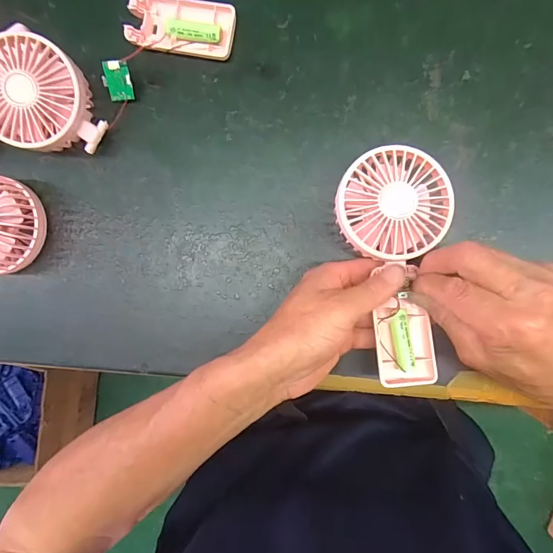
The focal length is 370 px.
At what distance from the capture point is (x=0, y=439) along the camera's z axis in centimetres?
87.7

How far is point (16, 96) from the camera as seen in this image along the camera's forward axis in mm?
299

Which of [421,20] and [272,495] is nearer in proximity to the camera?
[272,495]

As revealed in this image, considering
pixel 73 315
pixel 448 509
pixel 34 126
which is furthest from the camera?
pixel 73 315

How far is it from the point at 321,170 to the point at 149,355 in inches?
9.08

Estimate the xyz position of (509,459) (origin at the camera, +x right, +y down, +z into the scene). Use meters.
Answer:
(0.636, 0.499, 1.008)

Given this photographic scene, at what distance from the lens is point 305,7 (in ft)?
1.074

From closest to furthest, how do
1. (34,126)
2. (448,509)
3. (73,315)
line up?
(448,509)
(34,126)
(73,315)

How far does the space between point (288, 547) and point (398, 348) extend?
0.511 ft

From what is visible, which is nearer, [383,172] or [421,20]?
[383,172]

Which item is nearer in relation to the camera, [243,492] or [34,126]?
[243,492]

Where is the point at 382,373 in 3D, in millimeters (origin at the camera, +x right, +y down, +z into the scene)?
(83, 75, 288)

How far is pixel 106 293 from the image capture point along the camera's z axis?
1.120 feet

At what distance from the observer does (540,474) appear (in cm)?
100.2

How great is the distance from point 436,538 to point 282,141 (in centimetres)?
32.3

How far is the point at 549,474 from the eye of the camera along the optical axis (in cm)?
100.6

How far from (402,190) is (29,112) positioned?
30.6 centimetres

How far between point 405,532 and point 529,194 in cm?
28.2

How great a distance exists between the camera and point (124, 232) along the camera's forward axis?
13.46 inches

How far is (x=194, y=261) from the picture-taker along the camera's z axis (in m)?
0.338

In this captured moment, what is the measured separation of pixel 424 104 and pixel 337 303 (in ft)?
0.663

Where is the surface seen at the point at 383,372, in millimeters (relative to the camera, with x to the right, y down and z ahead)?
(84, 75, 289)

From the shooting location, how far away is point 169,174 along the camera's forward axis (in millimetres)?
338
